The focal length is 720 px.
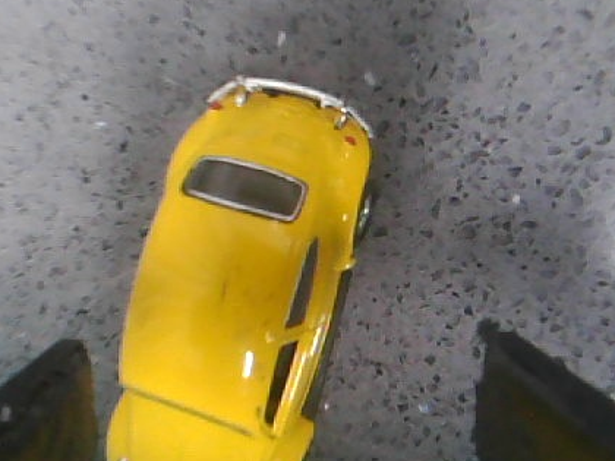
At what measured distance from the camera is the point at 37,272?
19.7cm

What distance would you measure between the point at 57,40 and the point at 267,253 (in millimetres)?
93

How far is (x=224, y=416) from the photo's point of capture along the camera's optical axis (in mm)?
146

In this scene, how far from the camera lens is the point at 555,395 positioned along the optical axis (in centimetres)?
9.4

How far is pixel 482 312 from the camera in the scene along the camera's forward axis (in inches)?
6.60

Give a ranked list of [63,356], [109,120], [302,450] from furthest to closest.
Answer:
[109,120] > [302,450] > [63,356]

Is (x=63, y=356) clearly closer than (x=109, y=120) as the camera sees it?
Yes

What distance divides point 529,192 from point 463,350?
1.54 inches

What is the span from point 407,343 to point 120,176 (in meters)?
0.085

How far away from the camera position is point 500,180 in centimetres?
16.4

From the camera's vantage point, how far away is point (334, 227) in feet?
0.507

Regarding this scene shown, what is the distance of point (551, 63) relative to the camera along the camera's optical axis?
0.523ft

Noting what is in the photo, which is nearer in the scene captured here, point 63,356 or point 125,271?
point 63,356

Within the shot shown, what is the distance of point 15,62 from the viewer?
19.3 centimetres

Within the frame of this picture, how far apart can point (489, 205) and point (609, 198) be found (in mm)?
25

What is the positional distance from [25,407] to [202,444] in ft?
0.226

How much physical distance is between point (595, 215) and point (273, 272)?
7.2cm

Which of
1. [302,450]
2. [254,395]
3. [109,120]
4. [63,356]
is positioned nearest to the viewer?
[63,356]

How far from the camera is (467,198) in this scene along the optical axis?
16.6 cm

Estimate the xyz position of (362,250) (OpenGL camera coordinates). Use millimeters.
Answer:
(13, -5, -173)

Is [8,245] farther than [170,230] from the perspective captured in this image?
Yes

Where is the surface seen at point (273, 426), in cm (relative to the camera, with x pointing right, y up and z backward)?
(-0.7, -4.1, -15.3)

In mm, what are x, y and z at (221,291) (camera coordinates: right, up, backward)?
(-17, -12, -141)
